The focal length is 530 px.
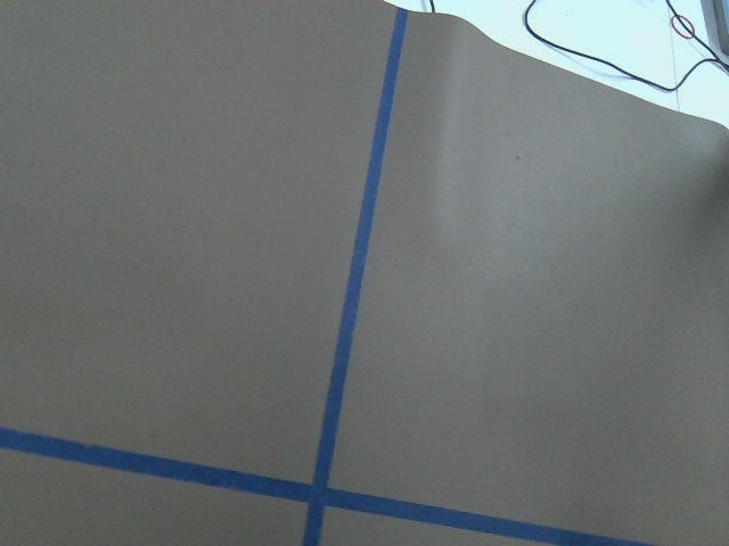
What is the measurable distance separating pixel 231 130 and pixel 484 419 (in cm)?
26.9

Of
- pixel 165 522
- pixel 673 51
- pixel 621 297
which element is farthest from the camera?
pixel 673 51

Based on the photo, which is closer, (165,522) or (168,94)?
(165,522)

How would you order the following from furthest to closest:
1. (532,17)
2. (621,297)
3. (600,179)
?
(532,17) > (600,179) > (621,297)

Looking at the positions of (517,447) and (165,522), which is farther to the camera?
(517,447)

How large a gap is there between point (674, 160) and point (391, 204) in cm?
29.7

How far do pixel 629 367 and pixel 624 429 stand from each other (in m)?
0.048

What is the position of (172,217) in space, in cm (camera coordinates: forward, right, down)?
(34.6, -12.6, -3.8)

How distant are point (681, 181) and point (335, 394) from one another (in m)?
0.387

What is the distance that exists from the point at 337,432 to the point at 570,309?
206 mm

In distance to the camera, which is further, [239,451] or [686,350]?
[686,350]

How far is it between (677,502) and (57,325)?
43.1cm

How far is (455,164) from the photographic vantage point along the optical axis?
16.77 inches

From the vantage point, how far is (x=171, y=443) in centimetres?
30.1

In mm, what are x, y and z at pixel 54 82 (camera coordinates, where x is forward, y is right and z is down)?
(354, -208, -130)

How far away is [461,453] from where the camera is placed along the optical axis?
1.140 ft

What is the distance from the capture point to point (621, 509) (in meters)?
0.366

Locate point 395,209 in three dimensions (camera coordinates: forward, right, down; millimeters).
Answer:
(396, 23, -50)

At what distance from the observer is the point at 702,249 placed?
0.471m

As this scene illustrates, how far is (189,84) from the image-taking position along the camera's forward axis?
15.04 inches

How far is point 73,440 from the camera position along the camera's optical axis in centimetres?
28.8

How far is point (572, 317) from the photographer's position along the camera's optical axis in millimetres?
408

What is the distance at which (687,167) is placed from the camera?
1.645ft
